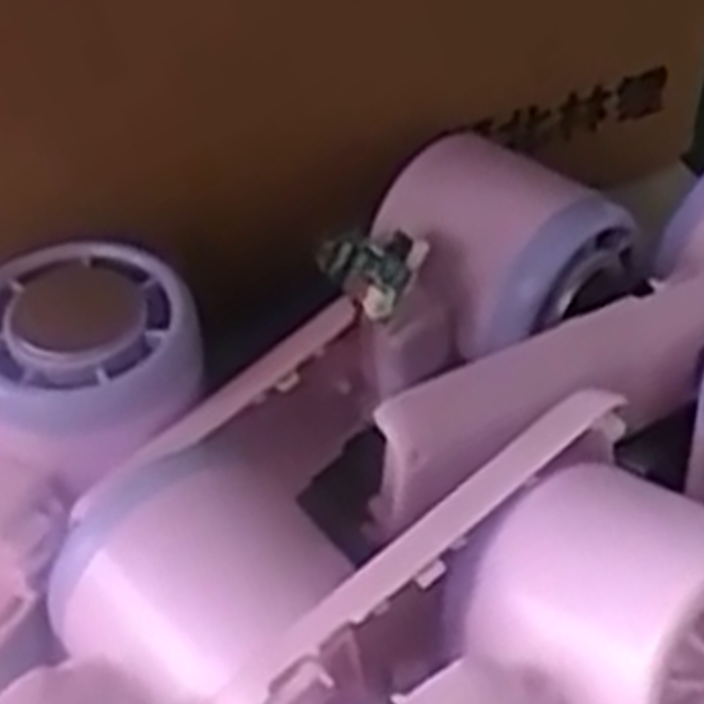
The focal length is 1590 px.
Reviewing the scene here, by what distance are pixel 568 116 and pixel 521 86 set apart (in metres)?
0.026

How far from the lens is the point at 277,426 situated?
38.0 cm

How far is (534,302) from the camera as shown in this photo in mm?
398

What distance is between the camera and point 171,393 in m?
0.365

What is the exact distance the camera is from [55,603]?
0.334 metres

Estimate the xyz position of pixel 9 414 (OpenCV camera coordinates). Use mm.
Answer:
(-77, 14, 361)

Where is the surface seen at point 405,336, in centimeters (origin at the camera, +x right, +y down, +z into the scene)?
(1.4, -0.4, 40.1)

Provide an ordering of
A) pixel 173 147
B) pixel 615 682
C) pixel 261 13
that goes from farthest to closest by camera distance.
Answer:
pixel 173 147 > pixel 261 13 > pixel 615 682

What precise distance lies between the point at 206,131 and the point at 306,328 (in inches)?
2.13

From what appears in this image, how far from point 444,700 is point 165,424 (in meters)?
0.114

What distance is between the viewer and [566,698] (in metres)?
0.288

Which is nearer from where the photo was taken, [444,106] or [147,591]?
[147,591]

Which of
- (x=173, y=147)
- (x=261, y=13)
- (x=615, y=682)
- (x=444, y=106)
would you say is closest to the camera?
(x=615, y=682)

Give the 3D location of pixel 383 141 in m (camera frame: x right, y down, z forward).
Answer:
(0.008, -0.056, 0.422)

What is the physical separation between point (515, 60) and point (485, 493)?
160 millimetres

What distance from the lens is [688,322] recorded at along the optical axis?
38.7cm

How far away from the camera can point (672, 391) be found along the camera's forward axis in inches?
15.33

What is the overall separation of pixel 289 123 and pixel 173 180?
32mm

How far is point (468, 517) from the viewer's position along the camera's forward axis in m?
0.312

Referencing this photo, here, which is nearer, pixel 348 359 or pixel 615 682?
pixel 615 682

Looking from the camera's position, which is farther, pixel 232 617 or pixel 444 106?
pixel 444 106

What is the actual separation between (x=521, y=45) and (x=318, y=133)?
0.069 metres

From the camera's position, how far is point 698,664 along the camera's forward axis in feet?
0.946
